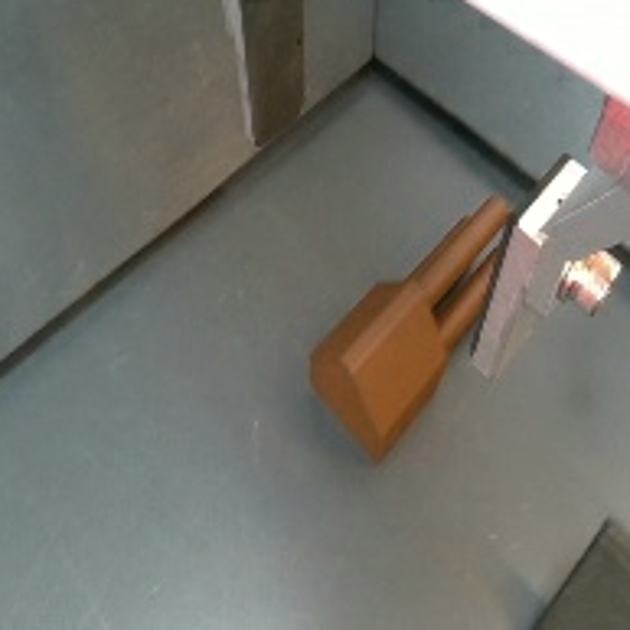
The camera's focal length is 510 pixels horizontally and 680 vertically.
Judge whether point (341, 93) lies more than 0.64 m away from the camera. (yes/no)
No.
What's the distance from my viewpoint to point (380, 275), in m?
0.250
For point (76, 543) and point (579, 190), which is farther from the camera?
point (76, 543)
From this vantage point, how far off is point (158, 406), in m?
0.219
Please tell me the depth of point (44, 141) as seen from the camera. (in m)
0.223
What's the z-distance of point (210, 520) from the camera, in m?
0.197
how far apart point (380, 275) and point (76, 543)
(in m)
0.155
